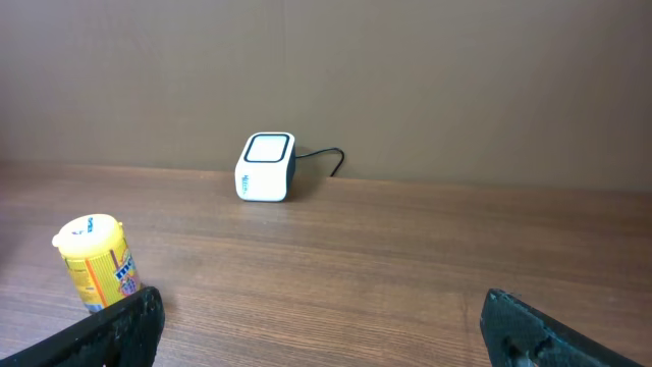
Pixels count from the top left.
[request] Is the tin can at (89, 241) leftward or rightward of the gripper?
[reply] Confirmed: left.
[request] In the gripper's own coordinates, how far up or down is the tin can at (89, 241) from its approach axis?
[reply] Move 11.1 centimeters down.
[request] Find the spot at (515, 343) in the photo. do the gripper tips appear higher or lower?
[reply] In the photo, the gripper tips appear higher than the spot at (515, 343).
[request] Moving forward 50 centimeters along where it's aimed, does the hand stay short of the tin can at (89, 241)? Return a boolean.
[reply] False
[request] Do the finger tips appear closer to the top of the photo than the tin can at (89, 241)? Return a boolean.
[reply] False.
